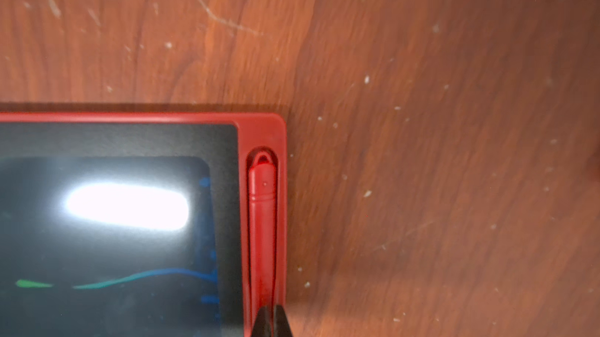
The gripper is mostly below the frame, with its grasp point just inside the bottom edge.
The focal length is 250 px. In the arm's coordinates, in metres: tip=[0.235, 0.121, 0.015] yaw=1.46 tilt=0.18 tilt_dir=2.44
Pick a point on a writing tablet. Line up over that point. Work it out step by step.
Writing tablet: at (83, 249)
Going straight down, the gripper lands at: (275, 309)
Gap right in the picture ≈ -0.066 m
Gap up in the picture ≈ 0.031 m
Picture right, in the arm's axes = (cos(yaw), sin(yaw)) = (cos(1.46), sin(1.46)) = (0.111, 0.994)
Picture up, in the arm's axes = (-sin(yaw), cos(yaw)) = (-0.994, 0.111)
Move = gap right * picture right + gap up * picture up = -0.066 * (0.111, 0.994) + 0.031 * (-0.994, 0.111) = (-0.038, -0.062) m
Target = tip + move = (0.235, 0.121) + (-0.038, -0.062) = (0.197, 0.059) m
Distance to move = sqrt((-0.038)^2 + (-0.062)^2) = 0.073 m
Lined up before moving (within 0.02 m)? 0.073 >= 0.02, so no
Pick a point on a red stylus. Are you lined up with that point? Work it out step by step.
Red stylus: at (263, 230)
Going straight down, the gripper lands at: (275, 309)
Gap right in the picture ≈ -0.005 m
Gap up in the picture ≈ 0.037 m
Picture right, in the arm's axes = (cos(yaw), sin(yaw)) = (cos(1.46), sin(1.46)) = (0.111, 0.994)
Picture up, in the arm's axes = (-sin(yaw), cos(yaw)) = (-0.994, 0.111)
Move = gap right * picture right + gap up * picture up = -0.005 * (0.111, 0.994) + 0.037 * (-0.994, 0.111) = (-0.037, -0.001) m
Target = tip + move = (0.235, 0.121) + (-0.037, -0.001) = (0.198, 0.120) m
Distance to move = sqrt((-0.037)^2 + (-0.001)^2) = 0.037 m
Lined up (within 0.02 m)? 0.037 >= 0.02, so no
